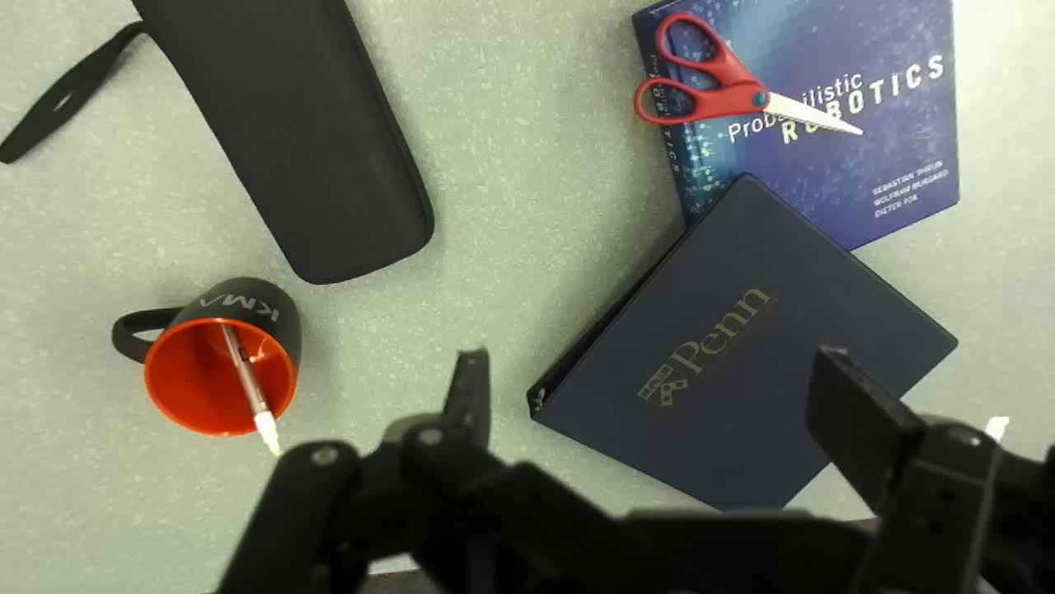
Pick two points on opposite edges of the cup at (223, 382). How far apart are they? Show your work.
Physical size ~ 9.4 cm
Opposite edges: (196, 299), (241, 434)
Size in pixels = sqrt((241 - 196)**2 + (434 - 299)**2) = 142 px
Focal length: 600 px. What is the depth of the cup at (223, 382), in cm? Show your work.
Distance from the camera = focal length * physical size / size in pixels = 600 * 9.4 / 142 = 39.7 cm
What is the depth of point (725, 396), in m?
0.509
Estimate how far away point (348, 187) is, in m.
0.380
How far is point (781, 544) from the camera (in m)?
0.090
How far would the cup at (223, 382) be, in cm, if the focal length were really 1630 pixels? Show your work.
Distance from the camera = focal length * physical size / size in pixels = 1630 * 9.4 / 142 = 107.9 cm
